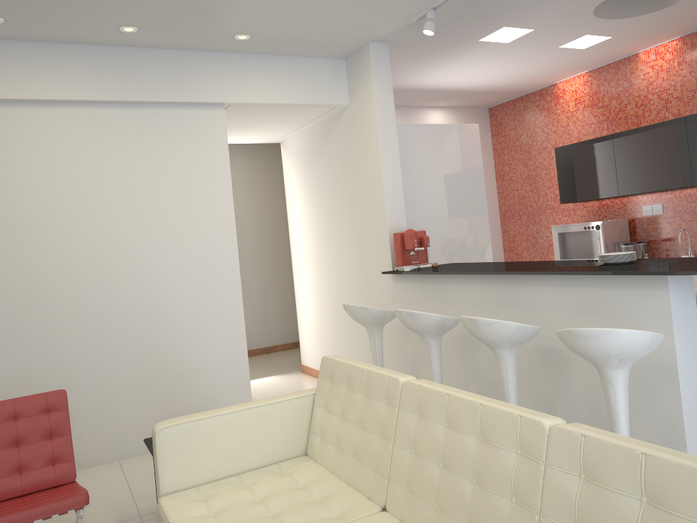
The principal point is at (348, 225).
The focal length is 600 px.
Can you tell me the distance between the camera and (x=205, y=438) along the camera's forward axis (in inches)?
111

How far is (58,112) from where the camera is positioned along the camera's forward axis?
4.58 metres

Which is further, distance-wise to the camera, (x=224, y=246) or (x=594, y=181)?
(x=594, y=181)

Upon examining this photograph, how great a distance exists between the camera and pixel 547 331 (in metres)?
3.60

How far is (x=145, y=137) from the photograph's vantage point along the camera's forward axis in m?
4.85

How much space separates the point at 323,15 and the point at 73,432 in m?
3.62

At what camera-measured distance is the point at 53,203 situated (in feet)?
14.8

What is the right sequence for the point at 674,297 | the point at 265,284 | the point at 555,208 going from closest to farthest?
the point at 674,297 → the point at 555,208 → the point at 265,284

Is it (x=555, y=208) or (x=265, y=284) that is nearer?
(x=555, y=208)

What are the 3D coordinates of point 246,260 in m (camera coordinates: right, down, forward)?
(-1.47, 0.50, 8.71)

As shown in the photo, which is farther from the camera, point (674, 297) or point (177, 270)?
point (177, 270)

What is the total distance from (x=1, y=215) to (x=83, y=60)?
1302 millimetres

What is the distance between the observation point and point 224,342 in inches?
198

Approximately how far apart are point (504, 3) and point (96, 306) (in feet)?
12.8

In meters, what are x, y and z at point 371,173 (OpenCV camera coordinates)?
(0.21, -0.46, 5.34)

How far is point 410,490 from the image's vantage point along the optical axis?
2206mm

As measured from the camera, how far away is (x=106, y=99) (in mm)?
4657

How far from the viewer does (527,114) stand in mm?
7868

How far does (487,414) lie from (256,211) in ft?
23.5

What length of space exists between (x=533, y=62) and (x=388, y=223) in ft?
8.70

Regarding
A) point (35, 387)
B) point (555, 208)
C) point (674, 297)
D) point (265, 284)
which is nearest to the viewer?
point (674, 297)

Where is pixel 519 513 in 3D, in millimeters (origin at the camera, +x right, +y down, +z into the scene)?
(489, 825, 1729)

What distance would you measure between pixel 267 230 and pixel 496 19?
4.92m
